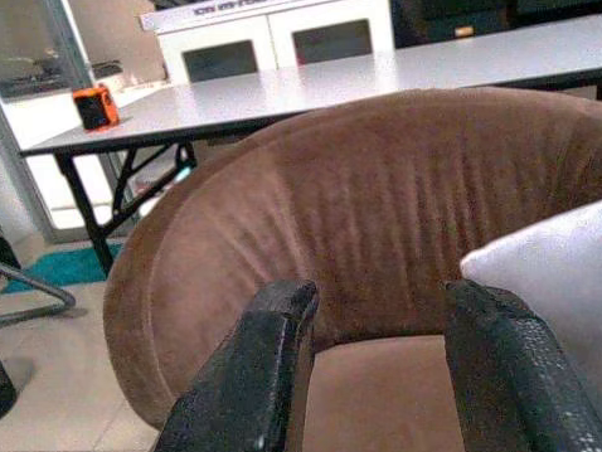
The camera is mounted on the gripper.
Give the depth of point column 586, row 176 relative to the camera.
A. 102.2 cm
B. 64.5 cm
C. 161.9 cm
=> B. 64.5 cm
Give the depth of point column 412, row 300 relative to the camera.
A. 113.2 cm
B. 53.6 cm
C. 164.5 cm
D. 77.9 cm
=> D. 77.9 cm
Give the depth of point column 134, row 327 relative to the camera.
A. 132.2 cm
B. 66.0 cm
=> B. 66.0 cm
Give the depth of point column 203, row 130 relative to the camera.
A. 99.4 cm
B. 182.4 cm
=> A. 99.4 cm
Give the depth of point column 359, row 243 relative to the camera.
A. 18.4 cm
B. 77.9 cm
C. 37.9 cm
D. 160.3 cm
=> B. 77.9 cm
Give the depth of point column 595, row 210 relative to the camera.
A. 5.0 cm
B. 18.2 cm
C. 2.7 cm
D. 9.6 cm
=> B. 18.2 cm
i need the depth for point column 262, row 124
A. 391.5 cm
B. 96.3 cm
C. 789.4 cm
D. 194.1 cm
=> B. 96.3 cm
